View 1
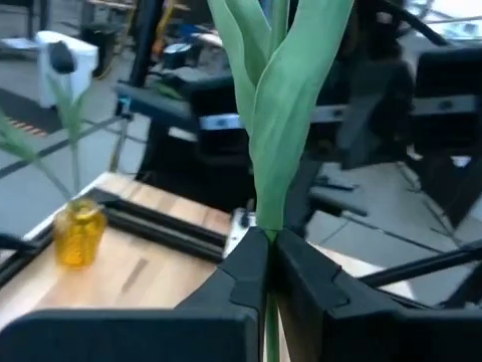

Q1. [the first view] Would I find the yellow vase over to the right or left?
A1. Left.

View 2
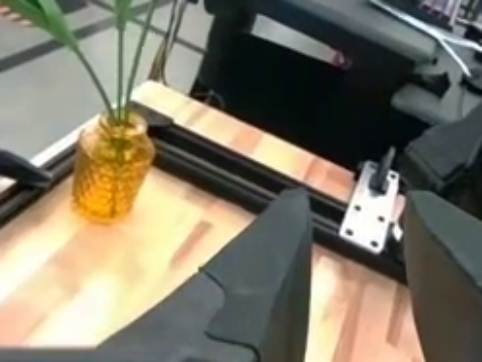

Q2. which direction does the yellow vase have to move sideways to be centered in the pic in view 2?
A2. Right.

